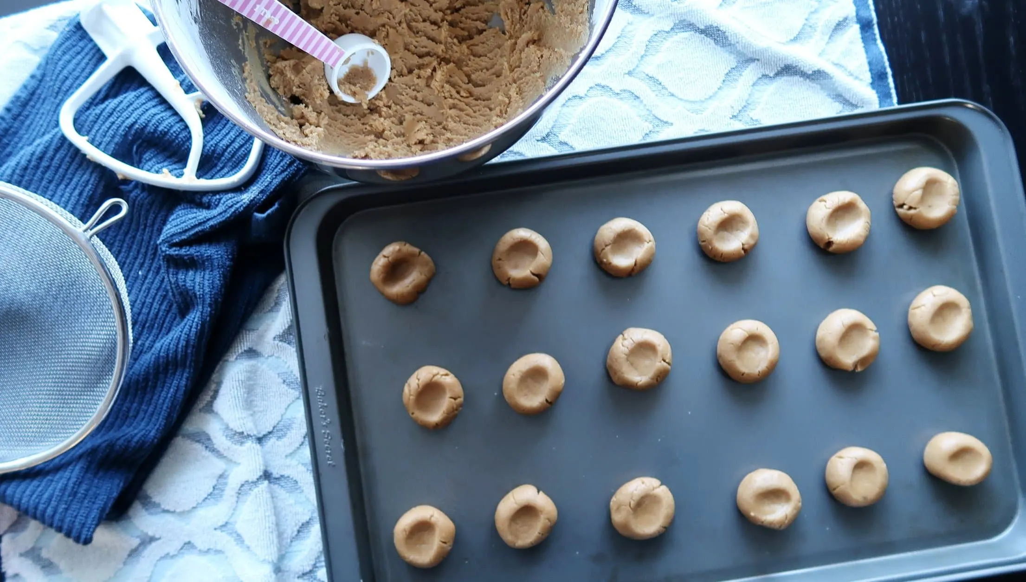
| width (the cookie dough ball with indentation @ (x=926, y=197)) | 0.040 m |
